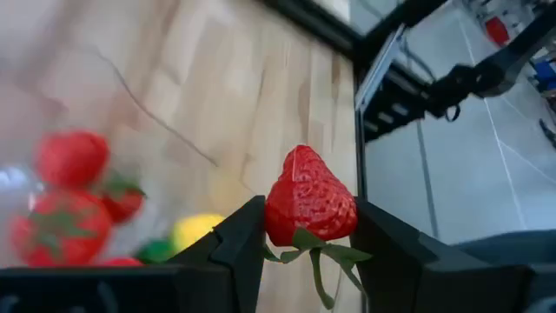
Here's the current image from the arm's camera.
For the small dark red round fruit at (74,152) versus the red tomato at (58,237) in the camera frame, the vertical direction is up.
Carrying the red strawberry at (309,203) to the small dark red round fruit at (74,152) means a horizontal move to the left in the frame.
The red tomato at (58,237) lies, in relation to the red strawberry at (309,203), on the left side of it in the image.
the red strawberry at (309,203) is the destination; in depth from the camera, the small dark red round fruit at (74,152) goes closer
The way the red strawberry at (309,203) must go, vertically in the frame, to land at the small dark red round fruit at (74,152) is up.
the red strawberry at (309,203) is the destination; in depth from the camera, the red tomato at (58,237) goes closer
